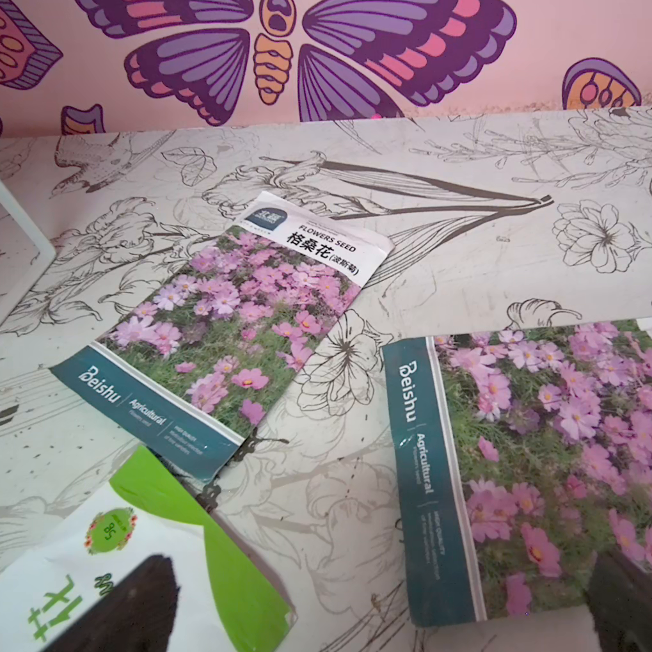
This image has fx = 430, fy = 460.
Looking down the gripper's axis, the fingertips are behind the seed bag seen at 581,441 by 9 cm.
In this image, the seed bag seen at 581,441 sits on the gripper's right.
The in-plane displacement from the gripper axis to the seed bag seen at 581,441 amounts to 9 cm right and 3 cm down.
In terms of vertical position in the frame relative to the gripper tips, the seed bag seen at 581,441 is further up.
